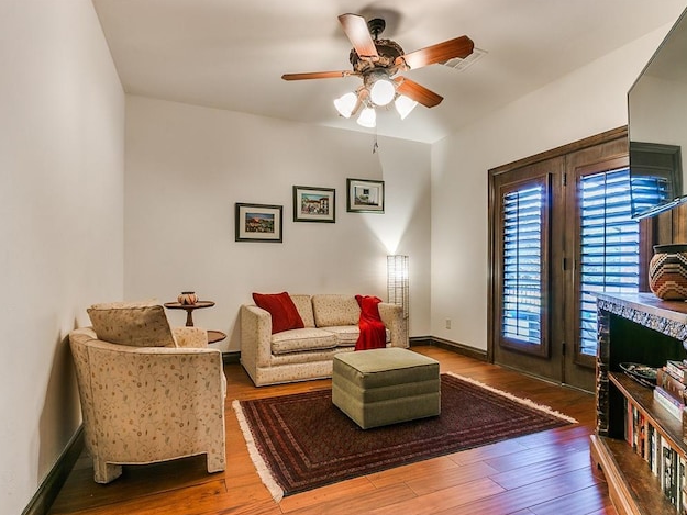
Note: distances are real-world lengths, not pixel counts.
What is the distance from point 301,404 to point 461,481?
1.39 metres

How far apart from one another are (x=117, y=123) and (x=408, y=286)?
144 inches

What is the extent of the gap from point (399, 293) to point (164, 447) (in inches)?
140

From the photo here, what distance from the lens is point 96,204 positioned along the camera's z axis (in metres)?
2.68

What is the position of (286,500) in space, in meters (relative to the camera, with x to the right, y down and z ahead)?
(-0.26, 1.12, 1.78)

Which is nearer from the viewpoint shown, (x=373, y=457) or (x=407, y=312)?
(x=373, y=457)

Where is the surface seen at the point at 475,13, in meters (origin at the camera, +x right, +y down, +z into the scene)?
(0.86, -1.60, 2.55)

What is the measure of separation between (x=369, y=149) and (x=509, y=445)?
12.1 ft

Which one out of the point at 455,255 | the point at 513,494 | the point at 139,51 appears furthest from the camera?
the point at 455,255

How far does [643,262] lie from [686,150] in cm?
148

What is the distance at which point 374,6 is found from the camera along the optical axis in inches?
97.4

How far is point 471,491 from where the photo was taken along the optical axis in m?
1.85

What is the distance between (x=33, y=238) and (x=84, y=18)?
1.55 m

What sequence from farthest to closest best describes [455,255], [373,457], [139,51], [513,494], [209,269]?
[455,255]
[209,269]
[139,51]
[373,457]
[513,494]

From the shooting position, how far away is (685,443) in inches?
50.9

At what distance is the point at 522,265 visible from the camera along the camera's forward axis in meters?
3.88

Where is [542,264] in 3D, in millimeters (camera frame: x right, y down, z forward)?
(1868, 62, 3646)

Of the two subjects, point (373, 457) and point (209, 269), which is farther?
point (209, 269)

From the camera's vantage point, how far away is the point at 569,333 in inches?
134

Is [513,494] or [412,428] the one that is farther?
[412,428]

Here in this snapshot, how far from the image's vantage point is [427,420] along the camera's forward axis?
267 centimetres

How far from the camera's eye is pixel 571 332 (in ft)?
11.2

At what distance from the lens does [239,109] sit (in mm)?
4186
